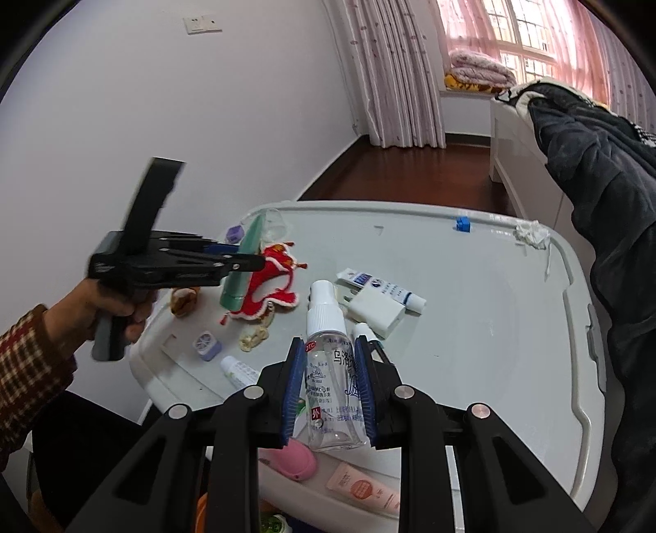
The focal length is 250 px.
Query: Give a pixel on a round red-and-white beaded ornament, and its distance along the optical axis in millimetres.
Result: not found
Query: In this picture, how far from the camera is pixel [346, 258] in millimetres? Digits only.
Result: 359
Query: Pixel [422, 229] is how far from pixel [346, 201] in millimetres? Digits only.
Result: 161
